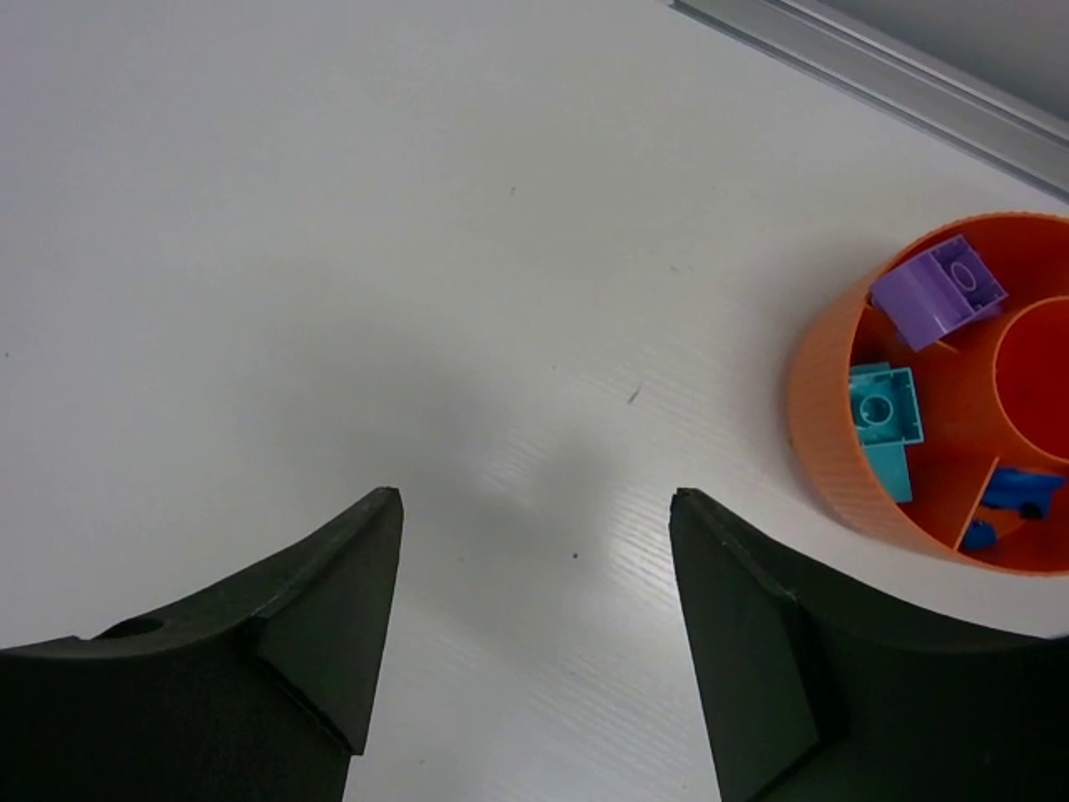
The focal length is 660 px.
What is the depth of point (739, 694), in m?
0.099
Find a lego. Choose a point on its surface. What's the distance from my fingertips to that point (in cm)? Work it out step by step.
Where the fingertips would meet: at (534, 504), depth ≈ 14.9 cm
Lego: at (941, 291), depth ≈ 25.0 cm
Forward = object depth - fingertip depth = 25.0 - 14.9 = 10.1 cm
Right of the fingertips ≈ 15.4 cm
Down from the fingertips ≈ -6.7 cm
Distance = √(forward² + right² + down²) = √(10.1² + 15.4² + (-6.7)²) = 19.6 cm
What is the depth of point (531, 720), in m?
0.338
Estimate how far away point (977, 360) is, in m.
0.247
